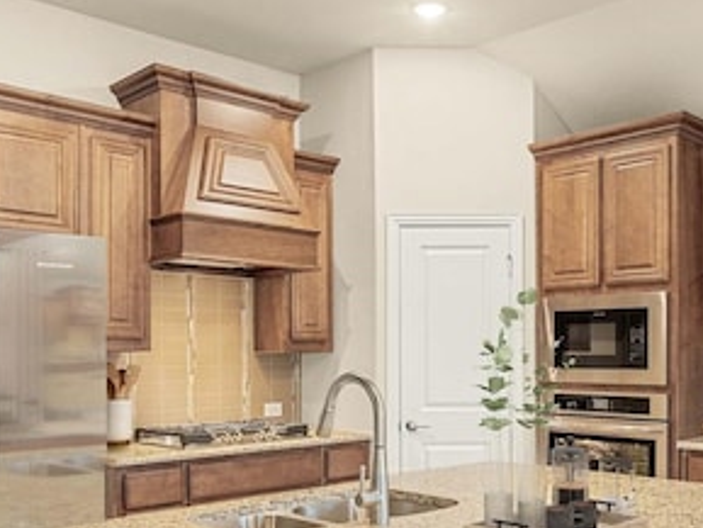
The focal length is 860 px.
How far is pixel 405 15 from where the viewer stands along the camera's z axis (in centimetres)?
442

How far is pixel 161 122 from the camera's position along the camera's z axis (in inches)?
163

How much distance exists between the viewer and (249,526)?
7.49ft

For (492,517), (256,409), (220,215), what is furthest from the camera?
(256,409)

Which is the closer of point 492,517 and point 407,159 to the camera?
point 492,517

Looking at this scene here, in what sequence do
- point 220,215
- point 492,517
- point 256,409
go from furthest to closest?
point 256,409
point 220,215
point 492,517

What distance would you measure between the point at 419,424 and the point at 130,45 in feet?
8.13

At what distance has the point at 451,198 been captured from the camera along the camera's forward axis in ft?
15.7

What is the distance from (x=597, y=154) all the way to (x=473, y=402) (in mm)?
1470

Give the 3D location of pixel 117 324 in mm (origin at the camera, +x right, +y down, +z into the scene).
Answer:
(-1039, 283, 3945)

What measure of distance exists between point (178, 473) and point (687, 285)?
8.51ft

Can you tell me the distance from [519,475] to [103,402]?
2.08 meters

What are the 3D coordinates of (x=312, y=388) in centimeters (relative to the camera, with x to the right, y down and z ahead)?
(-22, 73, 498)

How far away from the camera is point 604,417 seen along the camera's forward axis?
4.34m

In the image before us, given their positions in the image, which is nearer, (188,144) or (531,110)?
(188,144)

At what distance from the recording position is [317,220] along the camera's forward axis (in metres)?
4.80

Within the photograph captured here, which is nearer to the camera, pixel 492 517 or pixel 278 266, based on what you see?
pixel 492 517

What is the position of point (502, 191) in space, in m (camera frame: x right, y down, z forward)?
(0.85, -0.40, 4.81)

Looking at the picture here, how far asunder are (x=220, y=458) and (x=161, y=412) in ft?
2.32

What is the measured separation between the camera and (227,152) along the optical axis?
4224 millimetres

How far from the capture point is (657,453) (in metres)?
4.09

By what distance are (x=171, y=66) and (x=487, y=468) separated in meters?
2.57

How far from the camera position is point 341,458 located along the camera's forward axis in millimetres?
4370
